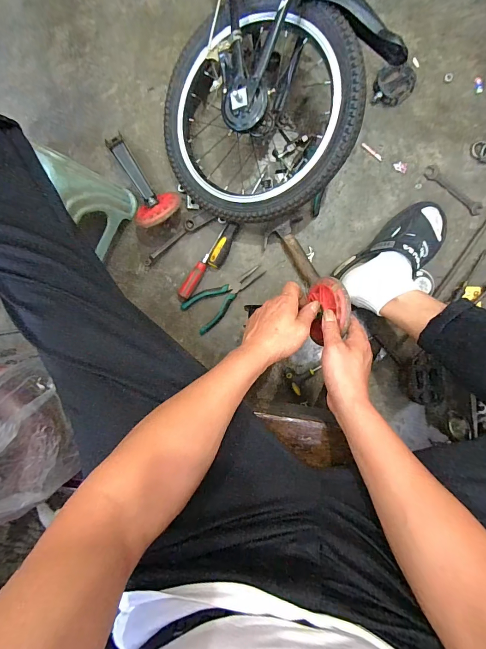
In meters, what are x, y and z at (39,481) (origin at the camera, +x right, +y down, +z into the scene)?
(-0.288, 0.221, 0.473)

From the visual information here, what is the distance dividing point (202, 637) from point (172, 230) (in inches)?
25.60

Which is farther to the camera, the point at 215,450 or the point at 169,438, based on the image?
the point at 215,450

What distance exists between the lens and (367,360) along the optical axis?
43.3cm

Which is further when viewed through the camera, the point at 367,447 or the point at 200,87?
the point at 200,87

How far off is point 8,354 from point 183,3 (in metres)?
0.778

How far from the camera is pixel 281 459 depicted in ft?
1.335

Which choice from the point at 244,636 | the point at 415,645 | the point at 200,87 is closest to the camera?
the point at 244,636

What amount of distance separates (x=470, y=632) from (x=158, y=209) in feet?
2.258

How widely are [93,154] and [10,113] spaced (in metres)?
0.186

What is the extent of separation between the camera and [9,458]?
43.7 centimetres

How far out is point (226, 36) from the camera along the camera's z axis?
0.550m

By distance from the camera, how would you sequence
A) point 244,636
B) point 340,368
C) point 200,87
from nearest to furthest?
1. point 244,636
2. point 340,368
3. point 200,87

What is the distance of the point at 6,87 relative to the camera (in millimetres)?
691

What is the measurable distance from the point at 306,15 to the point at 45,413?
2.406ft

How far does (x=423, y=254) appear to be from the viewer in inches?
24.87

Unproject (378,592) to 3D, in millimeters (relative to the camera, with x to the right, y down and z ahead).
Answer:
(124, 245, 312)

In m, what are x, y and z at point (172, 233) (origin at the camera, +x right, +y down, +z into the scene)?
(-0.154, -0.200, 0.719)

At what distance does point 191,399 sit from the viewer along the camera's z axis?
369 mm

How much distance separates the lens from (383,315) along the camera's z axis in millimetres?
596

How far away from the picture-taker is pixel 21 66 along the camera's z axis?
689 millimetres

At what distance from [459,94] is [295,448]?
78.2cm

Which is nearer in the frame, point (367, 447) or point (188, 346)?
point (367, 447)
